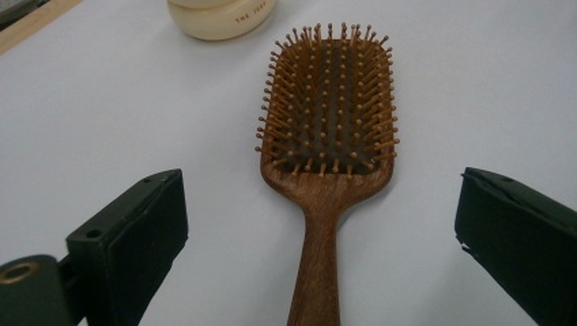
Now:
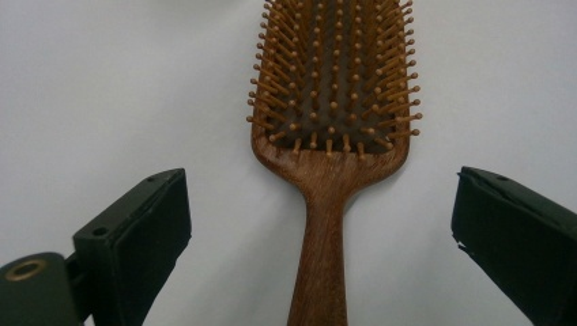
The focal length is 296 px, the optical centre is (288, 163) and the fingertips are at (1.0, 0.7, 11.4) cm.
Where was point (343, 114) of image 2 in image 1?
[334, 142]
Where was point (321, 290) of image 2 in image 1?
[316, 288]
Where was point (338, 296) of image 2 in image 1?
[331, 295]
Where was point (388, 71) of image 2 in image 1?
[372, 105]
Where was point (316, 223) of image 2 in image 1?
[312, 233]
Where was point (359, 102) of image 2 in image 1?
[346, 132]
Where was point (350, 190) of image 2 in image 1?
[342, 205]
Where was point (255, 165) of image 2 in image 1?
[264, 187]
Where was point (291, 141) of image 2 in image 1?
[292, 166]
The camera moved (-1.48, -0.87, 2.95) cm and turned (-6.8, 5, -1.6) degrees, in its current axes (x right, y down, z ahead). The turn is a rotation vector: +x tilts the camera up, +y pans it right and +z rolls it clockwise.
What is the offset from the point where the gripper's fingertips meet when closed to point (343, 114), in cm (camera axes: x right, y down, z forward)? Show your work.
In image 1: (334, 142)
Lens distortion: small
Corrected for the turn = (334, 142) rotated by (6.8, -5, 1.6) degrees = (309, 108)
Parallax in x = 309 - 343 = -34 px
Pixels from centre = 309 - 288 = 21 px
Depth = (focal length * move right - pixels from centre * move ahead) / parallax = (296 * (-1.48) - 21 * 2.95) / (-34) = (-438.08 - 61.95) / (-34) = -500.03 / (-34) = 14.7 cm
Right of the camera = (x - centre x) * depth / focal length = (343 - 288) * 14.7 / 296 = 2.7 cm
Down from the camera = (y - centre y) * depth / focal length = (114 - 163) * 14.7 / 296 = -2.4 cm
From the fingertips = (right, down, depth) - fingertips = (2.7, -2.4, 14.7) - (1.0, 0.7, 11.4) = (1.7, -3.1, 3.3) cm
Between the fingers? no
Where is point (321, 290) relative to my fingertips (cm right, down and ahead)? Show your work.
In image 1: (316, 288)
Lens distortion: small
Corrected for the turn = (316, 288) rotated by (6.8, -5, 1.6) degrees = (287, 248)
Parallax in y = 248 - 290 = -42 px
Pixels from centre = 248 - 163 = 85 px
Depth = (focal length * move down - pixels from centre * move ahead) / parallax = (296 * (-0.87) - 85 * 2.95) / (-42) = (-257.52 - 250.75) / (-42) = -508.27 / (-42) = 12.1 cm
Right of the camera = (x - centre x) * depth / focal length = (321 - 288) * 12.1 / 296 = 1.3 cm
Down from the camera = (y - centre y) * depth / focal length = (290 - 163) * 12.1 / 296 = 5.2 cm
From the fingertips = (right, down, depth) - fingertips = (1.3, 5.2, 12.1) - (1.0, 0.7, 11.4) = (0.3, 4.5, 0.7) cm
Between the fingers? no
